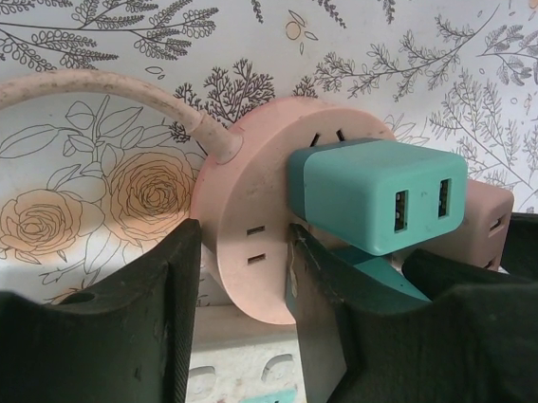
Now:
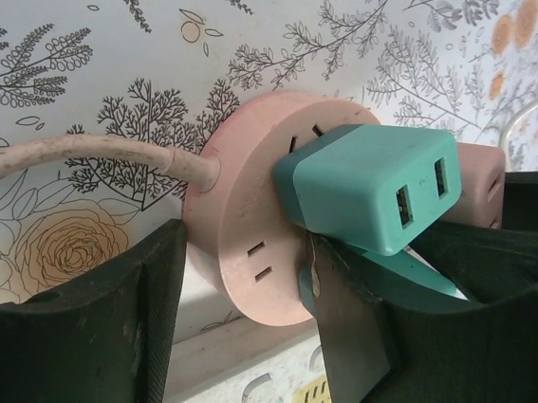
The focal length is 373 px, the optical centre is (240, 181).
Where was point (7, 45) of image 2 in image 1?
[157, 7]
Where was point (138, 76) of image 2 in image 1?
[243, 56]
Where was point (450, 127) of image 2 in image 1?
[502, 179]
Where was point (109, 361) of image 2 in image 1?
on the gripper
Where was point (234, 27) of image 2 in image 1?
[328, 36]
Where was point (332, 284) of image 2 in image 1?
on the gripper
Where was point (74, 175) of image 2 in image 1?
[174, 125]
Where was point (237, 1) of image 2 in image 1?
[335, 14]
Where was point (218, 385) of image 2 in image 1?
[247, 347]
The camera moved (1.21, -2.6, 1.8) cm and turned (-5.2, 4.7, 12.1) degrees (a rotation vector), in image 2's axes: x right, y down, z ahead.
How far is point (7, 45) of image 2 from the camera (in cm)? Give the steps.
Match in image 1: (157, 7)
Lens distortion: small
Without the rotation = (157, 7) rotated by (5.2, -4.7, -12.1) degrees = (78, -15)
Shift in x = 78 - 7 = 71 px
Pixels from centre = 78 - 240 = -162 px
Depth = (focal length × move right - pixels from centre × move ahead) / shift = (373 × 1.21 - (-162) × 1.8) / 71 = (451.33 - (-291.6)) / 71 = 742.93 / 71 = 10.5 cm
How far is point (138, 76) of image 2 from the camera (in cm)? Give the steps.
Match in image 1: (243, 56)
Lens distortion: small
Without the rotation = (243, 56) rotated by (5.2, -4.7, -12.1) degrees = (181, 22)
Shift in y = 22 - 76 = -54 px
Pixels from centre = 22 - 181 = -159 px
Depth = (focal length × move down - pixels from centre × move ahead) / shift = (373 × (-2.6) - (-159) × 1.8) / (-54) = (-969.8 - (-286.2)) / (-54) = -683.6 / (-54) = 12.7 cm
